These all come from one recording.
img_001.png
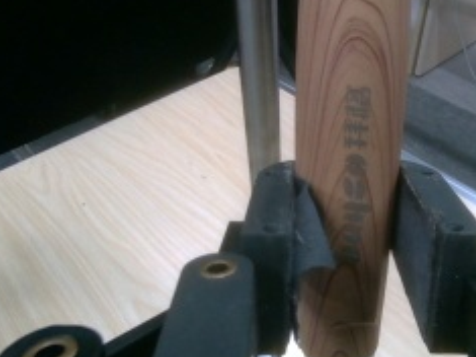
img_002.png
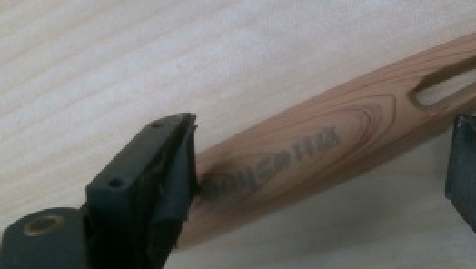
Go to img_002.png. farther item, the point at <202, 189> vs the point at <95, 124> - the point at <95, 124>
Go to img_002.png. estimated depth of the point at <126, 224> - 70 millimeters
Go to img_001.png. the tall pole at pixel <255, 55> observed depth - 202 millimeters
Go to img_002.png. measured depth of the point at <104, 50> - 138 millimeters
